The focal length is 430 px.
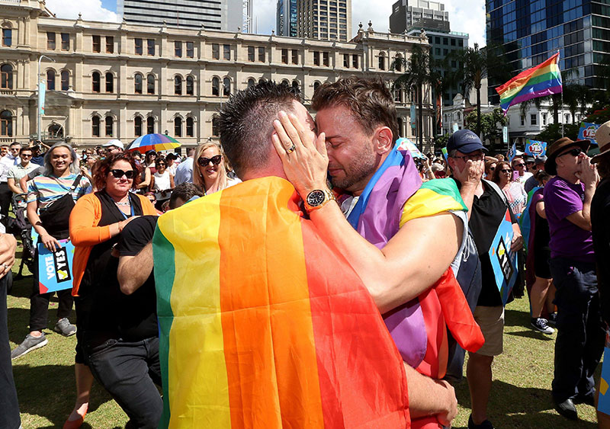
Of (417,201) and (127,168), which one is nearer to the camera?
(417,201)

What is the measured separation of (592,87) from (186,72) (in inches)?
2875

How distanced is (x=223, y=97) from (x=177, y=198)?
5053 cm

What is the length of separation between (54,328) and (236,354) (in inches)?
232

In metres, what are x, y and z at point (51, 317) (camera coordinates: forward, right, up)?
(6.44, -3.83, -1.56)

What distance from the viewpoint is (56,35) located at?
46.5 meters

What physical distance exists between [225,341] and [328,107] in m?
0.97

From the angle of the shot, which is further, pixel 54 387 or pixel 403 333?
pixel 54 387

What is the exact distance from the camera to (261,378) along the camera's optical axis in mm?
1169

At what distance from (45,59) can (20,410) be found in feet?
173

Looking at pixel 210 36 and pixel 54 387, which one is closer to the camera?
pixel 54 387

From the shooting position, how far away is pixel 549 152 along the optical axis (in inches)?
171

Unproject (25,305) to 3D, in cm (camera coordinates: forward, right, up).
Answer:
(692, -454, -147)

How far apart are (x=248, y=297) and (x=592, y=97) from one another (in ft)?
183

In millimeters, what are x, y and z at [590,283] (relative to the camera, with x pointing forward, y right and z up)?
(3873, 2598, -624)

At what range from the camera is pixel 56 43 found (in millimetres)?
46594

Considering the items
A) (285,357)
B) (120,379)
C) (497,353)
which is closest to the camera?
(285,357)

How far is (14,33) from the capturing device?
149 ft

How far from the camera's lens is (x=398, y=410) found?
118 cm

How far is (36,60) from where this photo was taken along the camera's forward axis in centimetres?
4644

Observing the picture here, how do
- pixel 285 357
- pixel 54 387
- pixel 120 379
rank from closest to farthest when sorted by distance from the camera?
pixel 285 357
pixel 120 379
pixel 54 387

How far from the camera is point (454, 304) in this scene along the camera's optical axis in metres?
1.48

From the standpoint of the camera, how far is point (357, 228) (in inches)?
60.6
